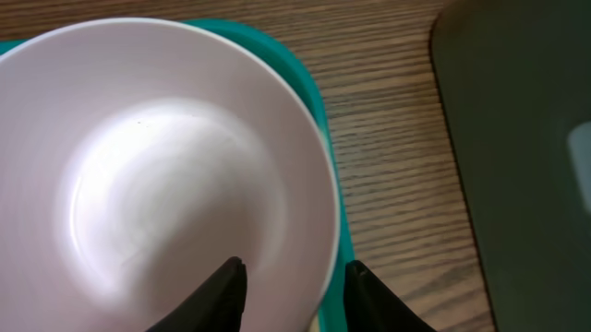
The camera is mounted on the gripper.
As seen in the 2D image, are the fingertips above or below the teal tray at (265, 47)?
below
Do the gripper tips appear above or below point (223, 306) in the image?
above
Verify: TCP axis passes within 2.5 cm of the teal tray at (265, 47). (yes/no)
no
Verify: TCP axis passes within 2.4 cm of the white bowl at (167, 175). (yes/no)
no
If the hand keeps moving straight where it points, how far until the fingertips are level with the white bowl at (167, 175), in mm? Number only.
44
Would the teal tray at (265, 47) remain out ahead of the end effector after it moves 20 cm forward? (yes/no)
no
